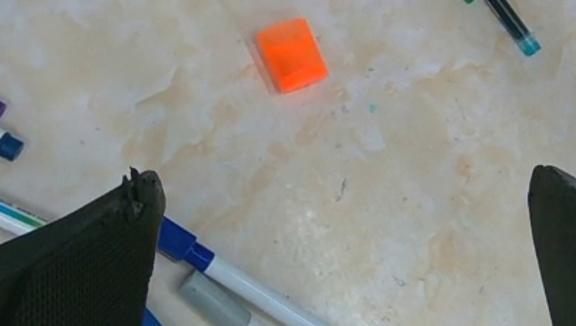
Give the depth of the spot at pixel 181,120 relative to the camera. 281 millimetres
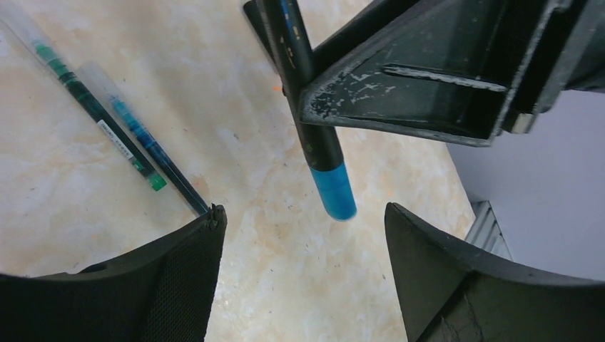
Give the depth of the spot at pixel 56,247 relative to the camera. 180 millimetres
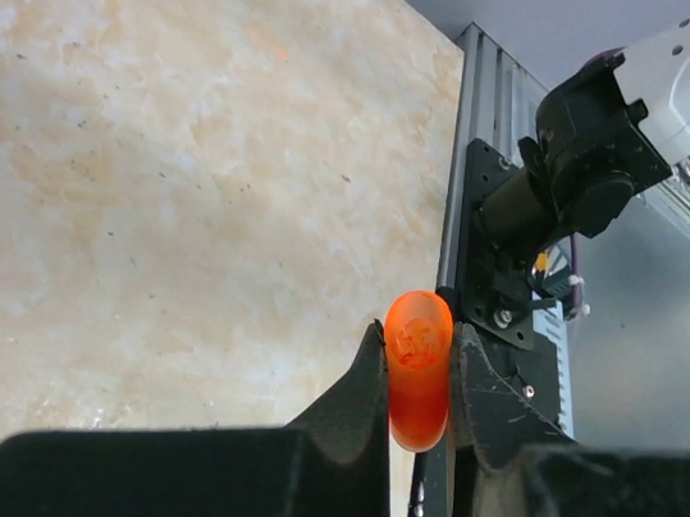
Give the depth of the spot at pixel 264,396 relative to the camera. 269 millimetres
